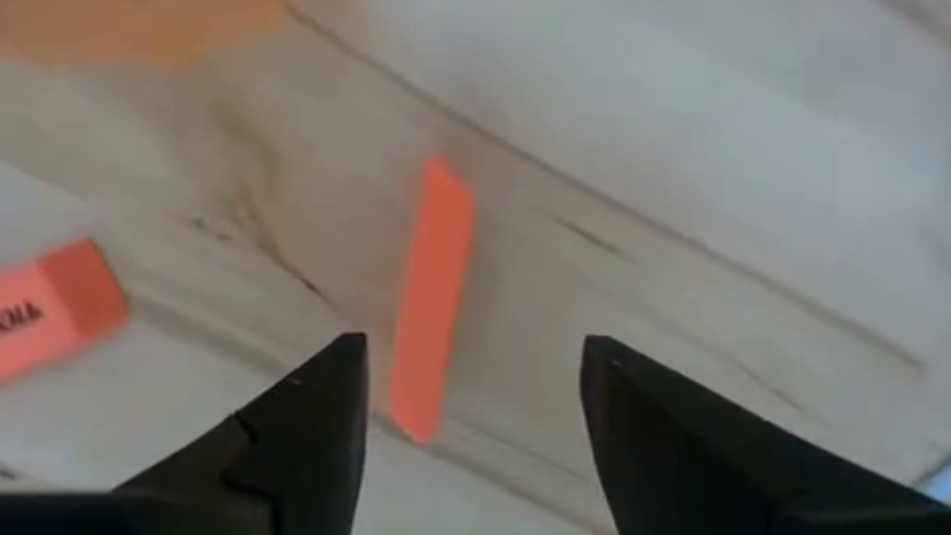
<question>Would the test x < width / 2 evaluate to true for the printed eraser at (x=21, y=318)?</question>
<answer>Yes</answer>
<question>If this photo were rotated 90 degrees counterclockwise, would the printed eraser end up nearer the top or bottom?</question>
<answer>Bottom</answer>
